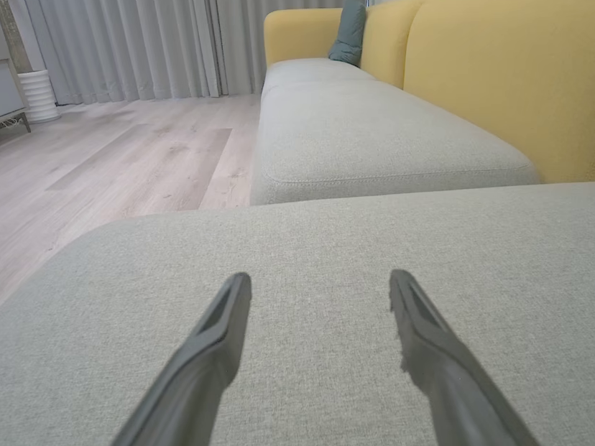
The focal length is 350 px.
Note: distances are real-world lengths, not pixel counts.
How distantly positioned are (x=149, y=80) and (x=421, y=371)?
159.00 inches

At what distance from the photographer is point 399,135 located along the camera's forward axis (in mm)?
739

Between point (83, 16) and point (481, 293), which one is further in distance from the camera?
point (83, 16)

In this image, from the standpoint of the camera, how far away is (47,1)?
10.567 ft

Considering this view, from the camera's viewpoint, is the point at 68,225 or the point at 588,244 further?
the point at 68,225

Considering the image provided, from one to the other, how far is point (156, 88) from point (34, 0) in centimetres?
117.5

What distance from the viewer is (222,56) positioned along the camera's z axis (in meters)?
3.520

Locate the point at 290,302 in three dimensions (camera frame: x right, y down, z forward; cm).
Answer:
(-0.5, 6.5, 28.0)

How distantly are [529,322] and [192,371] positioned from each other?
0.844 feet

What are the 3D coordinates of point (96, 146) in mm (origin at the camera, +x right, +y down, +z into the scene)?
(-1212, -462, 2214)

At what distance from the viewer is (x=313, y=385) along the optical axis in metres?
0.213

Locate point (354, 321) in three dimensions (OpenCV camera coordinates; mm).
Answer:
(43, 73, 255)

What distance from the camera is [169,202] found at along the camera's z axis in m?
1.404

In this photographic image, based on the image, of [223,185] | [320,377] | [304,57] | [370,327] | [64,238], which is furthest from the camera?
[304,57]

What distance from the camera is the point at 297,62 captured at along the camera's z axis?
2.421 meters

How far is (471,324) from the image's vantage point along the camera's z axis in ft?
0.790

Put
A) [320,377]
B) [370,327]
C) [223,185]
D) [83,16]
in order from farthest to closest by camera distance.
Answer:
[83,16] → [223,185] → [370,327] → [320,377]

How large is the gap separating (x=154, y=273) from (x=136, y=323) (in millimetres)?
70

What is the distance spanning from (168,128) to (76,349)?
8.082 ft

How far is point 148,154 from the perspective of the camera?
200.2 cm

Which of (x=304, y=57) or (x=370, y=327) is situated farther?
(x=304, y=57)

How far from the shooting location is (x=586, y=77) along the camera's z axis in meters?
0.594

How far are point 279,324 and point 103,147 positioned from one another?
2.292 m
